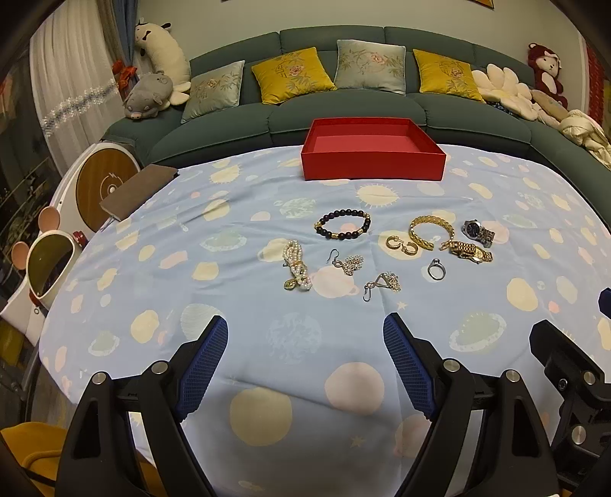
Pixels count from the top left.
depth of the point at (196, 239) (mm) = 319
depth of the point at (260, 64) (mm) = 1096
depth of the point at (336, 445) (mm) = 131
depth of the point at (465, 246) (mm) = 229
